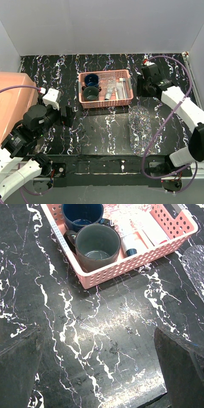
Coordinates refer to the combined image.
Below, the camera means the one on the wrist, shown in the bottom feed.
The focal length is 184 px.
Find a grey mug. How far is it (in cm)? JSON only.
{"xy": [97, 244], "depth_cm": 41.1}
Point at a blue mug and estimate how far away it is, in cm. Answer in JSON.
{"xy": [83, 214], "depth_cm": 43.8}
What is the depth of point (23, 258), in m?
0.431
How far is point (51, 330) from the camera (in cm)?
38.5
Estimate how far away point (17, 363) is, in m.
0.100
